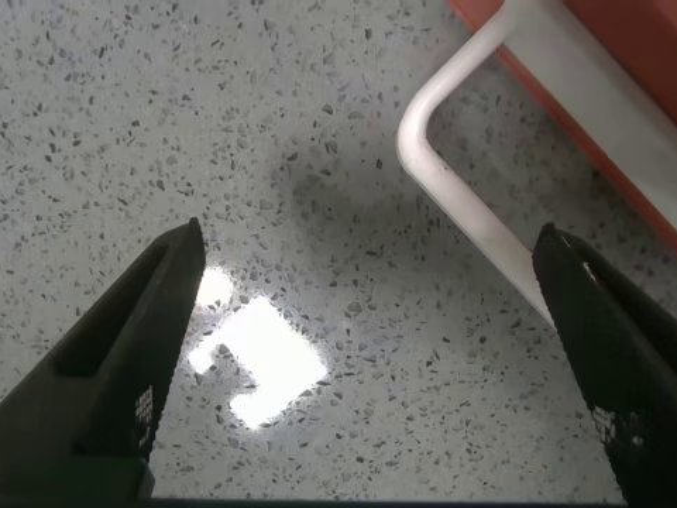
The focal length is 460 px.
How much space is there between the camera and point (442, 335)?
183mm

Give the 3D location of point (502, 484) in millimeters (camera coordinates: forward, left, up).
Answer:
(189, -68, -96)

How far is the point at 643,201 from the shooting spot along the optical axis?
0.16 m

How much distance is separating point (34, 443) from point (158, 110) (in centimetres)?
14.4

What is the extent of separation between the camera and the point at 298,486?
0.20 m

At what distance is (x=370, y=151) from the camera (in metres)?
0.18

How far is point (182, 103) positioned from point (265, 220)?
0.183ft

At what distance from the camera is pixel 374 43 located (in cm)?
17.2

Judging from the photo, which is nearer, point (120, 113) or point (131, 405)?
point (131, 405)

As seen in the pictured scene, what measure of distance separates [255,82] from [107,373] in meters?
0.13

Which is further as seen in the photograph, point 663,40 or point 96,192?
point 96,192

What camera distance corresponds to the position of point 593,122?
5.17 inches

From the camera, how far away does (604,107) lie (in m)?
0.12

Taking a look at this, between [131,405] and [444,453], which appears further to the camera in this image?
[444,453]

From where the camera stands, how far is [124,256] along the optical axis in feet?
0.61

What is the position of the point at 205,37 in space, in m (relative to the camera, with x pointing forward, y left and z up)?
(0.175, 0.051, 0.083)

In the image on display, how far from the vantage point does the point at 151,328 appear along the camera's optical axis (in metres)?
0.09

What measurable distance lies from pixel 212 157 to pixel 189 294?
80 mm

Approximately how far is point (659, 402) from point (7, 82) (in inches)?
9.20

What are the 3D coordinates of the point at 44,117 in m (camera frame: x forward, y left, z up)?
(0.182, 0.119, 0.055)

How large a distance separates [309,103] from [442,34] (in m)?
0.06
